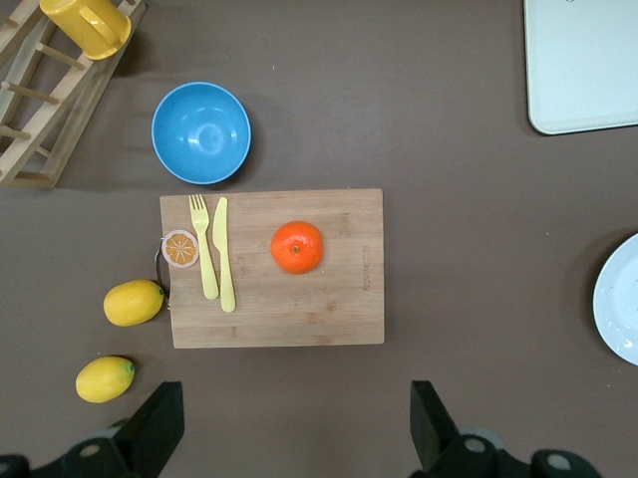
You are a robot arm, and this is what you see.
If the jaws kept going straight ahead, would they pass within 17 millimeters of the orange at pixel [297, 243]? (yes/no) no
